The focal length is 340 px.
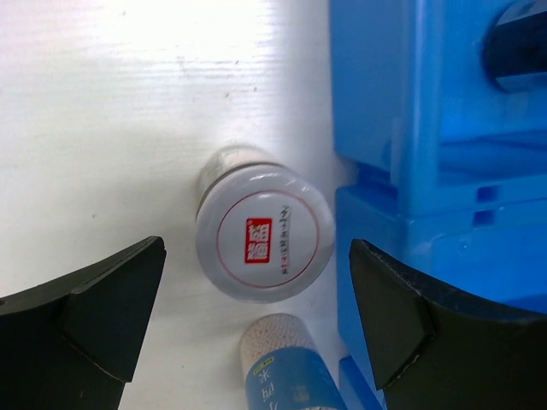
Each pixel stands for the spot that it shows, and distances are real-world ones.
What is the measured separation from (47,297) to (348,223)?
18.4 centimetres

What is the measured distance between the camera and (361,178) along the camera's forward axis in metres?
0.238

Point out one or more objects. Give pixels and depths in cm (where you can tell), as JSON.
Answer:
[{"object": "red-marked grey lid", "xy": [266, 233], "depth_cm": 14.1}, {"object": "blue bin", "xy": [444, 128]}]

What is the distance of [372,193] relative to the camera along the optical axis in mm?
209

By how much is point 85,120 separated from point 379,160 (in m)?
0.173

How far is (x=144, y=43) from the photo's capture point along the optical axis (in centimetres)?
19.7

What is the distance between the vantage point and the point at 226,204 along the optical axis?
0.135m

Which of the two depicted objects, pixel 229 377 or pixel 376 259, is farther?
pixel 229 377

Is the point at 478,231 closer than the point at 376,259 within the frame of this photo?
No

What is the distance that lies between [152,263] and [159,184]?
0.095 meters

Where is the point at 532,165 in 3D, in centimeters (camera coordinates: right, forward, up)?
(13.0, 16.3, 2.1)

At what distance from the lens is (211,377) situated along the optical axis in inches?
10.59

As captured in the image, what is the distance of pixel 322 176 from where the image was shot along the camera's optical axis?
24.0cm

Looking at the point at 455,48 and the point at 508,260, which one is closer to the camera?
the point at 455,48

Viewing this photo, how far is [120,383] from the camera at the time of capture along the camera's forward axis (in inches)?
4.28

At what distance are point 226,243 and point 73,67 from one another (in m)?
0.147

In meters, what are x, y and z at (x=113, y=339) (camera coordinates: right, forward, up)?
(-0.048, 0.104, -0.041)

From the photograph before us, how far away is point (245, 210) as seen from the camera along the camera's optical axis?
13.7 cm
